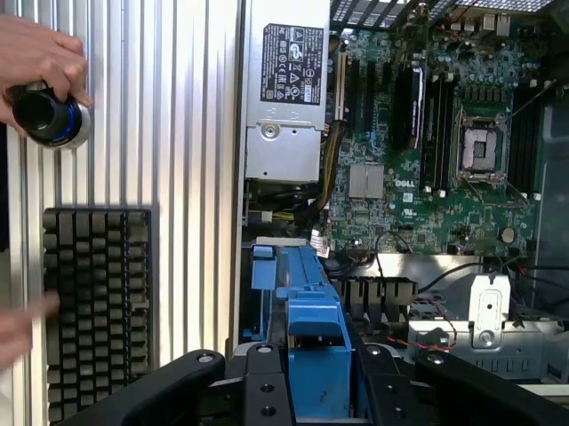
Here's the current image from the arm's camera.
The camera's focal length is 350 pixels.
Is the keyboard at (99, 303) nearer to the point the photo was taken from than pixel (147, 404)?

no

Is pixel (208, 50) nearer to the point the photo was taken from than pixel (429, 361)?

no

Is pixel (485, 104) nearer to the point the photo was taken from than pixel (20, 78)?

no

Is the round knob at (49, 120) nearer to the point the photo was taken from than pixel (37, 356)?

yes

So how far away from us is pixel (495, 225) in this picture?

about 0.478 m

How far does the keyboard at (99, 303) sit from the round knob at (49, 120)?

about 0.222 m

